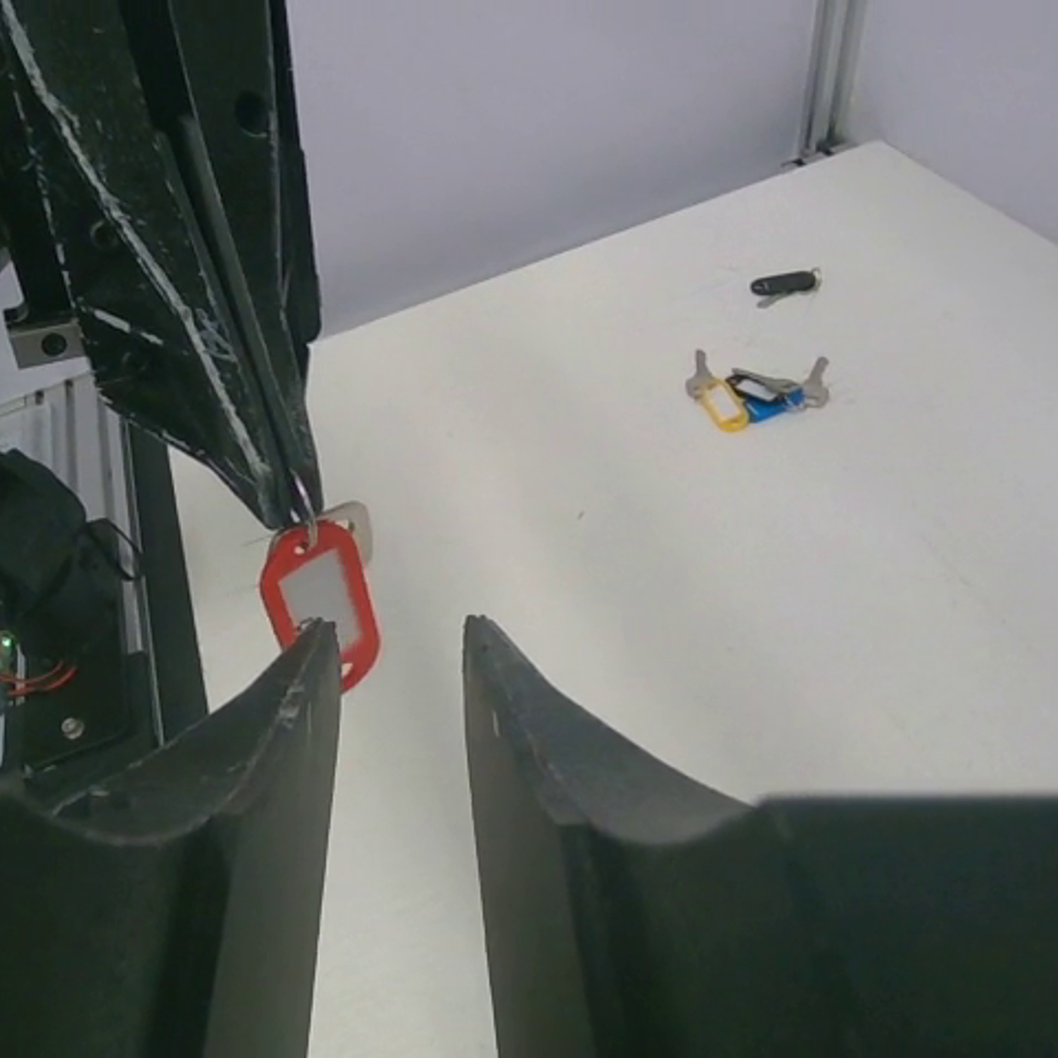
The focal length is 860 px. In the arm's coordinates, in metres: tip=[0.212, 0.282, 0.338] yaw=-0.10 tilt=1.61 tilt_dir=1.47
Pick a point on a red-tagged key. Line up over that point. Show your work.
Red-tagged key: at (320, 600)
Spot straight below the gripper: (550, 1044)
Error right in the picture ≈ -0.016 m
Error up in the picture ≈ 0.013 m
Picture right, in the arm's axes = (cos(yaw), sin(yaw)) = (cos(-0.10), sin(-0.10)) = (0.995, -0.100)
Picture up, in the arm's axes = (-sin(yaw), cos(yaw)) = (0.100, 0.995)
Move = error right × picture right + error up × picture up = -0.016 × (0.995, -0.100) + 0.013 × (0.100, 0.995) = (-0.015, 0.015) m
New position = tip + move = (0.212, 0.282) + (-0.015, 0.015) = (0.197, 0.297) m
Length of the move = √((-0.015)² + 0.015²) = 0.021 m
Lined up before the move (within 0.02 m)? 0.021 ≥ 0.02, so no
